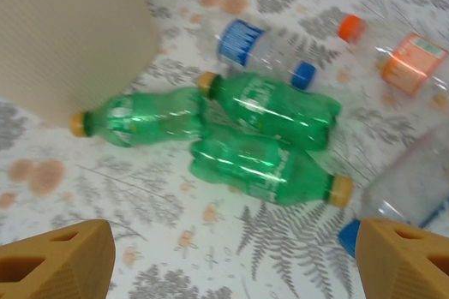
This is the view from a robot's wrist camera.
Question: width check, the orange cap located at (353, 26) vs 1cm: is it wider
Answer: yes

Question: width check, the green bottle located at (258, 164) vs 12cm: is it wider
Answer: no

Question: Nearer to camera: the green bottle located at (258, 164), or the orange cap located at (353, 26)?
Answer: green bottle

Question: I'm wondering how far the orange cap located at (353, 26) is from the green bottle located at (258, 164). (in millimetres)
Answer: 200

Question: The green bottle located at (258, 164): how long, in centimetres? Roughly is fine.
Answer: 16

